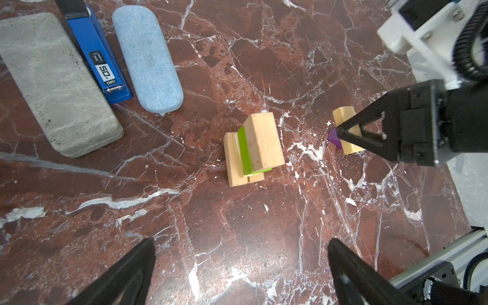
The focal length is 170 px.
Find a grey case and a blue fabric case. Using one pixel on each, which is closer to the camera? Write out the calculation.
Grey case: at (63, 95), depth ≈ 19.8 cm
Blue fabric case: at (138, 30), depth ≈ 24.0 cm
Comparison: 19.8 < 24.0
Answer: grey case
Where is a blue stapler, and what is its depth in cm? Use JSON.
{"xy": [92, 45], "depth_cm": 21.1}
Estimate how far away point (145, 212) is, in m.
0.230
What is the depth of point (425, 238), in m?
0.397
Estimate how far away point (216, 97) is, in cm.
30.0
